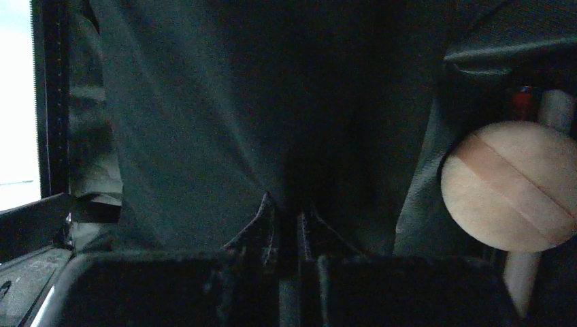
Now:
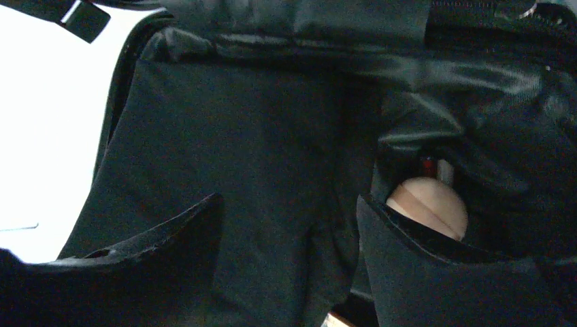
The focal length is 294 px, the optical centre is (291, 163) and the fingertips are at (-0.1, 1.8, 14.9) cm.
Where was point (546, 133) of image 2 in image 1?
out of view
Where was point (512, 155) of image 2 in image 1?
out of view
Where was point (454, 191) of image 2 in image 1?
[575, 145]
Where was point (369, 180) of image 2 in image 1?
[423, 128]
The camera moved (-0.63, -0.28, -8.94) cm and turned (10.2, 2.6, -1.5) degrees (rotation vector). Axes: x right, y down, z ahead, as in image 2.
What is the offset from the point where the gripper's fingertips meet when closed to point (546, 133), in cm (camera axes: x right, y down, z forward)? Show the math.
Match in image 1: out of view, so can't triangulate
Depth ≈ 14.4 cm
Right of the camera ≈ 12.7 cm
Down from the camera ≈ -1.5 cm
From the fingertips = (right, down, depth) - fingertips = (12.7, -1.5, 14.4) - (-0.1, 1.8, 14.9) = (12.8, -3.3, -0.5) cm
Would the fingertips close on that exact spot? no
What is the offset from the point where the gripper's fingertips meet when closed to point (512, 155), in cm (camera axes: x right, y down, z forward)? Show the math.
Match in image 1: out of view, so can't triangulate
Depth ≈ 16.8 cm
Right of the camera ≈ 12.9 cm
Down from the camera ≈ -0.5 cm
From the fingertips = (right, down, depth) - fingertips = (12.9, -0.5, 16.8) - (-0.1, 1.8, 14.9) = (13.0, -2.3, 1.9) cm
Would the fingertips close on that exact spot? no
